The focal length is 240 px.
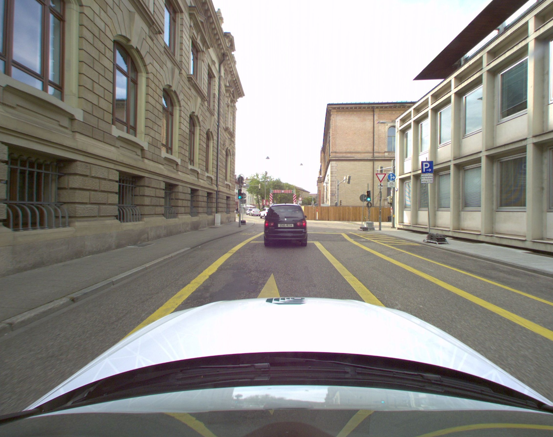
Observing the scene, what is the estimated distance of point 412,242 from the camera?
1129 centimetres

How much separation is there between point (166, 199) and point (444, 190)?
15.6m

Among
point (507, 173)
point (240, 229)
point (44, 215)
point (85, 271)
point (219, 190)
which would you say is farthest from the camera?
point (219, 190)

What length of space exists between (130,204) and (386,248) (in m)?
10.4

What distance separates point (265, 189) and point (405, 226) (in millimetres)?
50388

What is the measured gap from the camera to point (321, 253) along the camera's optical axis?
803 cm

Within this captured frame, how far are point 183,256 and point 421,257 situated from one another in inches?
304

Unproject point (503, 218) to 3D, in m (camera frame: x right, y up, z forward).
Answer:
(9.50, 0.03, 9.73)

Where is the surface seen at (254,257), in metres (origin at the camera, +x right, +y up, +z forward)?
(-0.68, -1.18, 7.38)

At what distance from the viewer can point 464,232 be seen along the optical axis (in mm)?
11465

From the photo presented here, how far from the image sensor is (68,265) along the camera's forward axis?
19.4 feet

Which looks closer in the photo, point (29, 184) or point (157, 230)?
point (29, 184)

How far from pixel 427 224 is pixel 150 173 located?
1594cm

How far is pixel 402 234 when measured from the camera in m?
14.7

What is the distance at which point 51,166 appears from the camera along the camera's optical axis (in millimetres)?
6355

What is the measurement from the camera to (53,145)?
5.87 meters

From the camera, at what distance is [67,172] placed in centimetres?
663

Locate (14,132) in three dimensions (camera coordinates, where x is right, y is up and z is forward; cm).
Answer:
(-551, 179, 505)

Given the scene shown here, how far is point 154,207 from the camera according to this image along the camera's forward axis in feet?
35.2

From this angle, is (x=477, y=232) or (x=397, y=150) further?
(x=397, y=150)

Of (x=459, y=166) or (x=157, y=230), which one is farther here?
(x=459, y=166)

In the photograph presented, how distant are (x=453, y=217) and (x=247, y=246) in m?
10.8

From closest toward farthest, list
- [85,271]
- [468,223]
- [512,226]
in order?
[85,271] < [512,226] < [468,223]
